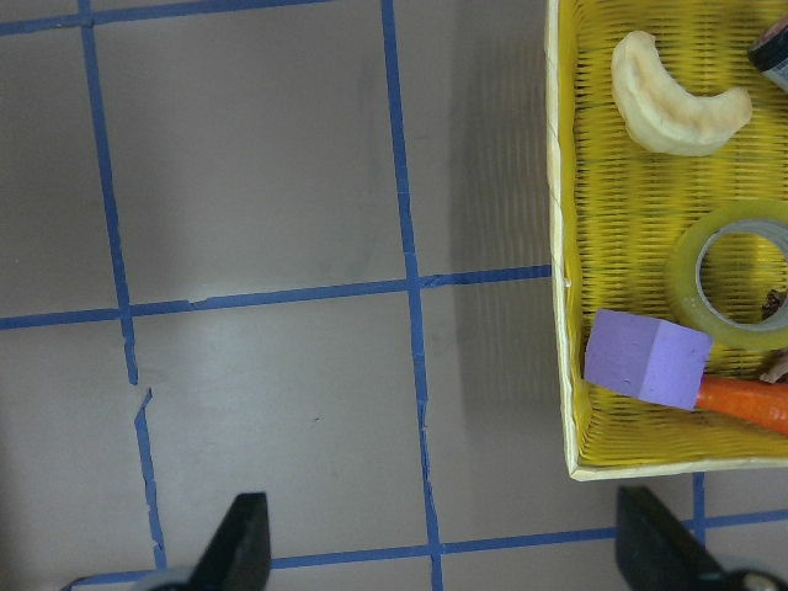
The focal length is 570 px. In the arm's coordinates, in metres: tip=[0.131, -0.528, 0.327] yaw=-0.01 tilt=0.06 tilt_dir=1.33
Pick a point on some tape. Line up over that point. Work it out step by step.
Tape: pixel (765, 218)
Where the gripper would land: (409, 347)
Error right in the image ≈ 0.261 m
Error up in the image ≈ 0.098 m
Image right, in the arm's axes = (cos(yaw), sin(yaw)) = (cos(-0.01), sin(-0.01)) = (1.000, -0.010)
Image up, in the arm's axes = (-sin(yaw), cos(yaw)) = (0.010, 1.000)
Move = error right × image right + error up × image up = 0.261 × (1.000, -0.010) + 0.098 × (0.010, 1.000) = (0.262, 0.095) m
Target = tip + move = (0.131, -0.528) + (0.262, 0.095) = (0.393, -0.433) m
Length of the move = √(0.262² + 0.095²) = 0.279 m
Lined up before moving (within 0.02 m)? 0.279 ≥ 0.02, so no
